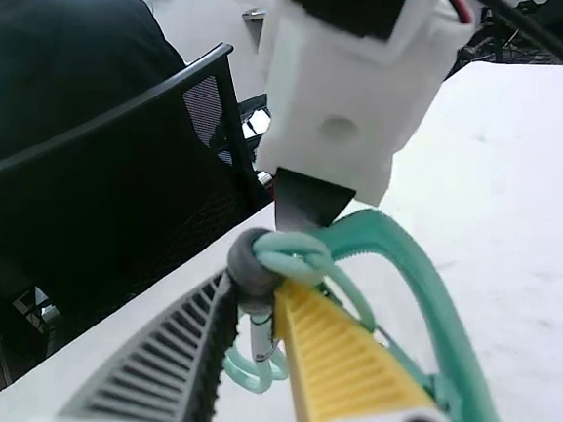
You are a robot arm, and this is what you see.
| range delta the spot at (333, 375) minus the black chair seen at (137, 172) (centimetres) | -58.1 |
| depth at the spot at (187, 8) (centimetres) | 213.3 |
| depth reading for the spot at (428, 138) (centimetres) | 60.1 |
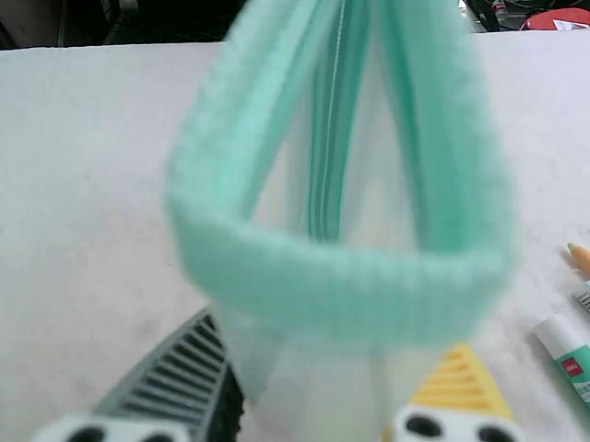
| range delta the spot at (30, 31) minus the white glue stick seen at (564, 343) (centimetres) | 68.8 |
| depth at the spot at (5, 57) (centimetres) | 38.6 |
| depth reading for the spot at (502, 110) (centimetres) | 38.3 |
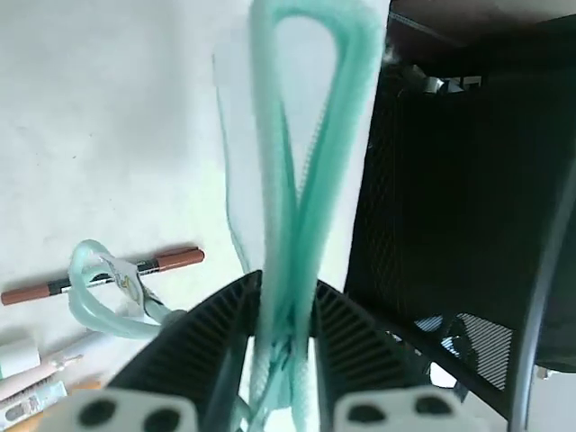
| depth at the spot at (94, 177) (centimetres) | 27.6 |
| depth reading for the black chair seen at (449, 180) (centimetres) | 59.7 |
